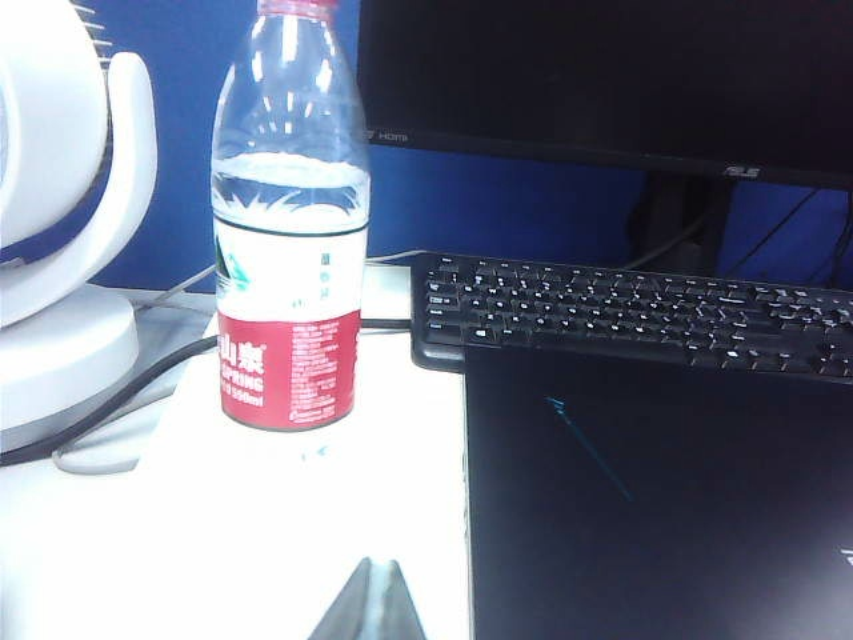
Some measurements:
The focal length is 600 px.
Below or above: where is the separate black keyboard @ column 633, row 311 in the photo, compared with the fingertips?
In the photo, the separate black keyboard @ column 633, row 311 is above the fingertips.

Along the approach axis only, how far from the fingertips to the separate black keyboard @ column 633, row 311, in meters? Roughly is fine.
Around 0.36 m forward.

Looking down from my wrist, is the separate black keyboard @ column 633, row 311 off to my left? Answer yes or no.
no

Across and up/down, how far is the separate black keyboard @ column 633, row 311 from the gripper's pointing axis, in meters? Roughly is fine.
Move the gripper 0.16 m right and 0.15 m down.

